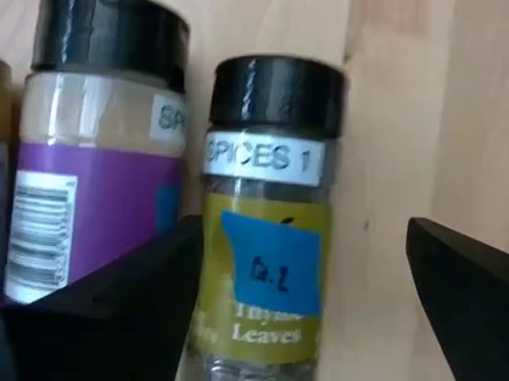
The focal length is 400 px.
how far to the black cap at pixel (278, 90) from gripper tips in each direction
A rough figure will do.
That's 0cm to the left, 4cm up and 2cm forward.

